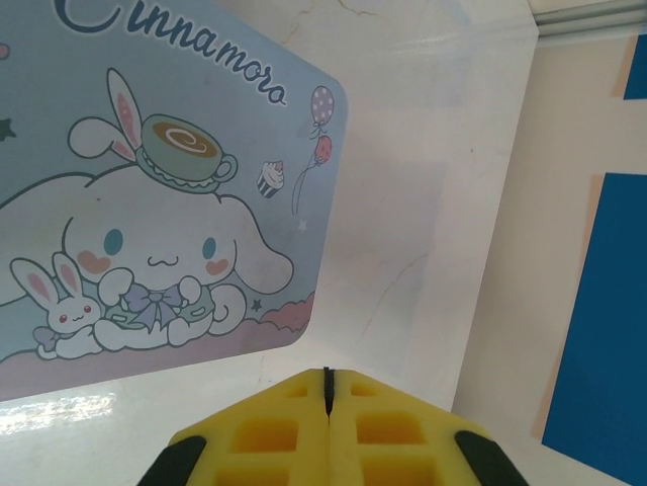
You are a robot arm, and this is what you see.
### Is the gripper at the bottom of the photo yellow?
Yes, the gripper is yellow with black parts.

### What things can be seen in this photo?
A flat, pale blue item with cartoon characters printed on it, a glossy white surface, dark blue panels at the right and a two-fingered gripper are in view.

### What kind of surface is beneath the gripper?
It is a glossy white surface with a few thin crack-like lines.

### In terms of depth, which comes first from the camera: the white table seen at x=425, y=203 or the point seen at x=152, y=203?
point seen at x=152, y=203

